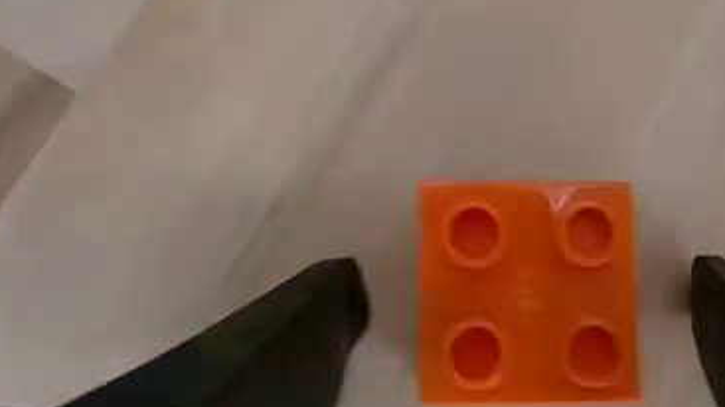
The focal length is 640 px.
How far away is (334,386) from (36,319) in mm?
47

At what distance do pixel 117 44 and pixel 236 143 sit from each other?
0.025 m

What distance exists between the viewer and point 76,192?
0.355ft

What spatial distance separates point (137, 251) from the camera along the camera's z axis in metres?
0.106

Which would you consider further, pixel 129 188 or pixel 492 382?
pixel 129 188

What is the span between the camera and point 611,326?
8.3cm

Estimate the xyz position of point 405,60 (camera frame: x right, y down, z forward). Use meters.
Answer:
(0.007, -0.024, 0.106)

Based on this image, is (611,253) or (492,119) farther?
(492,119)

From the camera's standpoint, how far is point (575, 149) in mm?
102

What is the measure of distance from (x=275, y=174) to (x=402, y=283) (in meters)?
0.027

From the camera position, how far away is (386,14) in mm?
107

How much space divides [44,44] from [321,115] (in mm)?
46

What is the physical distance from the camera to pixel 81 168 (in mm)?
109

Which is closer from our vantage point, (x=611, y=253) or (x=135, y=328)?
(x=611, y=253)

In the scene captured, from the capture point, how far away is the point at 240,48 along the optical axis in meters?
0.109

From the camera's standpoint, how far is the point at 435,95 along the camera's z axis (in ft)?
0.345

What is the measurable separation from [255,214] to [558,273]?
1.90 inches

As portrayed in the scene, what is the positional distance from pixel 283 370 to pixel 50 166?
0.055 meters

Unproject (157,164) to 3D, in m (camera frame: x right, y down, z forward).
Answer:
(-0.032, -0.006, 0.108)

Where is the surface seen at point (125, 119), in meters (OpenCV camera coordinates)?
(-0.037, -0.014, 0.109)

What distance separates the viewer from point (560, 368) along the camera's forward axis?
8.3 cm
